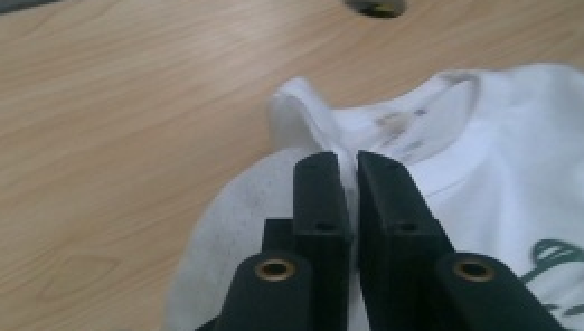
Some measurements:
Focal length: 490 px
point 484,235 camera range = 8.3 in
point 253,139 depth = 9.9 in
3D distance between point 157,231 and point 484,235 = 5.6 in
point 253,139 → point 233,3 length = 4.8 in
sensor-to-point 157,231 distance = 8.3 in
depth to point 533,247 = 8.3 in
